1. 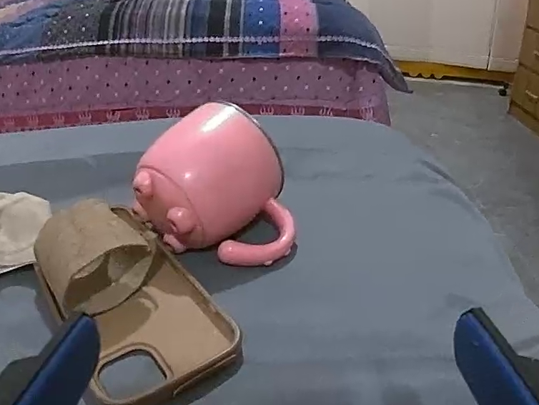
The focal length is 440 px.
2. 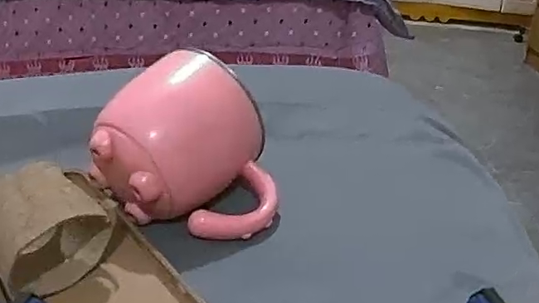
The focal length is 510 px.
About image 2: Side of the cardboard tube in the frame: left.
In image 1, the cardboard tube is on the left.
